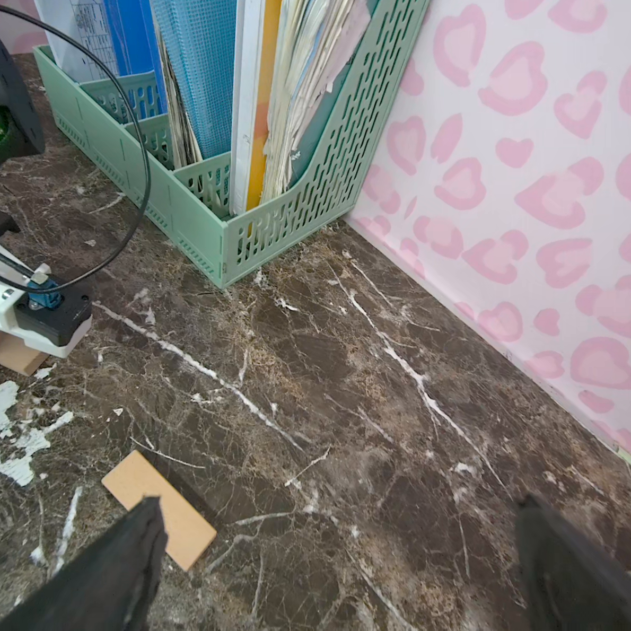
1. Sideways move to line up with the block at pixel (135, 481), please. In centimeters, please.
Left: 15.5 cm
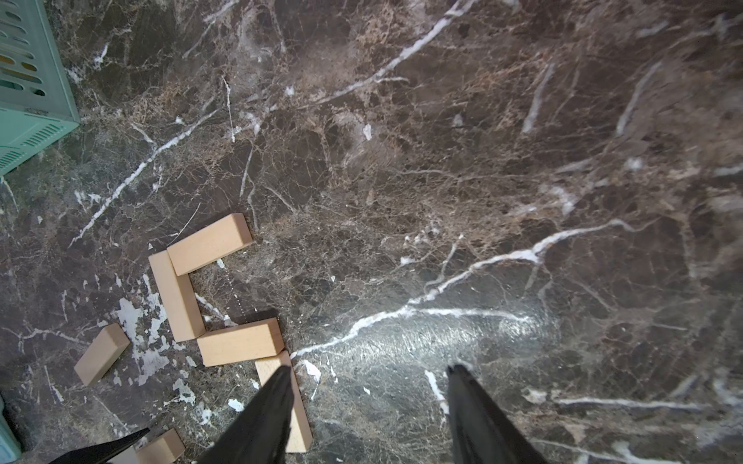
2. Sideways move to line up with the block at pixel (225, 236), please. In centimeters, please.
Left: 13.4 cm
